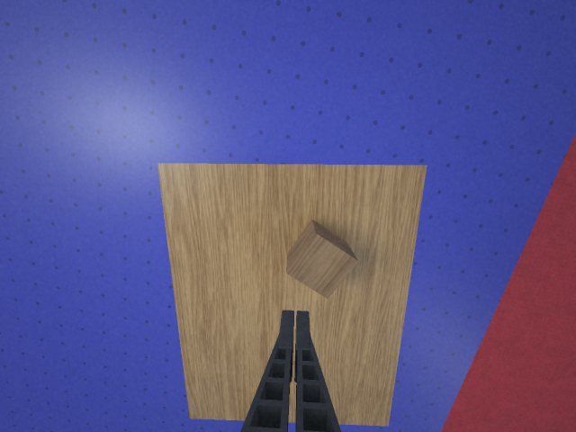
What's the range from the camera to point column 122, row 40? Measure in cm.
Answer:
25.9
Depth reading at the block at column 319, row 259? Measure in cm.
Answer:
25.5
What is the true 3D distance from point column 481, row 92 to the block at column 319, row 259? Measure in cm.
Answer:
25.6
